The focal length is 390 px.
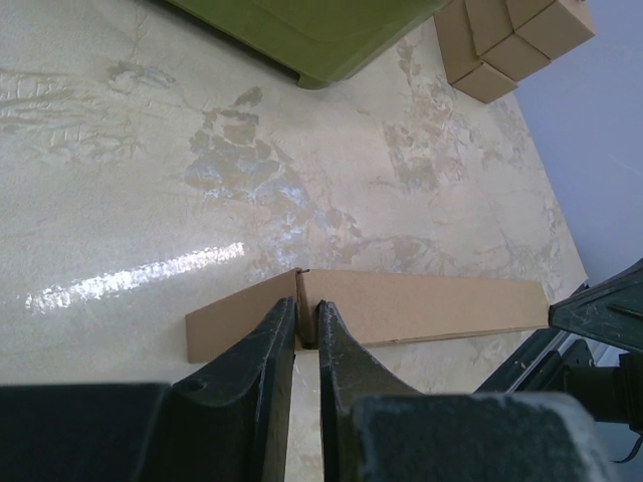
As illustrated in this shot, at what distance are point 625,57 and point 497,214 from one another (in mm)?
339

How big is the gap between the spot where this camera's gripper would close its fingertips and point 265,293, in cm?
2.8

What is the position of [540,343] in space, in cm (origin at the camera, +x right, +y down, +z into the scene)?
(27.8, 13.0, 50.8)

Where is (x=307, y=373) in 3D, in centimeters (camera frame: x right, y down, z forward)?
(-1.5, 9.6, 29.1)

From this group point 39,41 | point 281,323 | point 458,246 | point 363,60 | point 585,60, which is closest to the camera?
point 281,323

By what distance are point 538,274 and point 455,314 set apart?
1.392 ft

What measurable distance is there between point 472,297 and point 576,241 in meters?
0.606

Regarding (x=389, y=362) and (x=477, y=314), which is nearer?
(x=477, y=314)

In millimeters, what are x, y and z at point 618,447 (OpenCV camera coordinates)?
(355, 248, 474)

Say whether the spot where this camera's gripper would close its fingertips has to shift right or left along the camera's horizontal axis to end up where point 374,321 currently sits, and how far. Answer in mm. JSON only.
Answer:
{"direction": "right", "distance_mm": 28}

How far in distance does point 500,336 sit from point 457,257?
0.110 metres

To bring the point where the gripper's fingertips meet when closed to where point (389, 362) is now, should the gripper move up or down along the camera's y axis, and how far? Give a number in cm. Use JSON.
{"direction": "down", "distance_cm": 7.9}

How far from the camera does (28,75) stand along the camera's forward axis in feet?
0.755

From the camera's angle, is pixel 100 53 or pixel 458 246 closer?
pixel 100 53

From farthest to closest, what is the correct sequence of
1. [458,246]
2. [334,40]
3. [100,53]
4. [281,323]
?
1. [458,246]
2. [334,40]
3. [100,53]
4. [281,323]

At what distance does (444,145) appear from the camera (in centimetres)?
49.0

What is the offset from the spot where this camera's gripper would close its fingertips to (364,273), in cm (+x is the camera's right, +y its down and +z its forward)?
(2.4, -1.2, 2.3)

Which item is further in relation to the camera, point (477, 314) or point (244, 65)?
point (244, 65)

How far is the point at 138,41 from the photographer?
0.913 ft

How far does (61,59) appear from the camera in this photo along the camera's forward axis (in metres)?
0.243

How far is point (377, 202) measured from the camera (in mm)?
386

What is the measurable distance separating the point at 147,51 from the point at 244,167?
0.347 ft

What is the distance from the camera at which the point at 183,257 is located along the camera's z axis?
10.11 inches

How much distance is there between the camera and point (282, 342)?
0.342 ft

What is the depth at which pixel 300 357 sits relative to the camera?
0.291 m

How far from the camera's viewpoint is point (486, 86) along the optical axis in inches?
21.73

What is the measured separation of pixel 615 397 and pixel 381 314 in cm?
42.4
